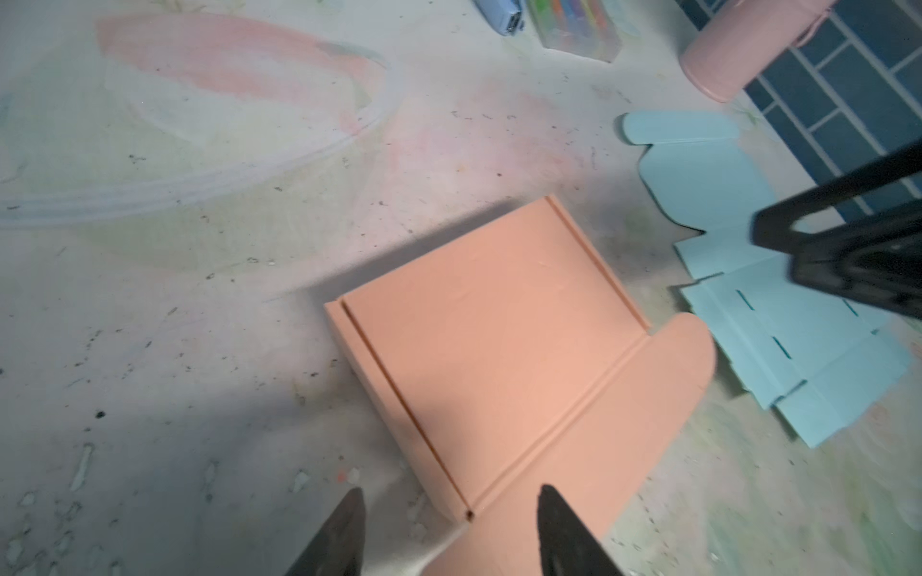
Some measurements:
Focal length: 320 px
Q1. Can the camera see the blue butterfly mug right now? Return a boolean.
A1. False

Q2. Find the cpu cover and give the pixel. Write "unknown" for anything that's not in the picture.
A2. unknown

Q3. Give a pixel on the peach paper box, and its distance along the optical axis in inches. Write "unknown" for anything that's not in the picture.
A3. (x=498, y=339), 6.3 inches

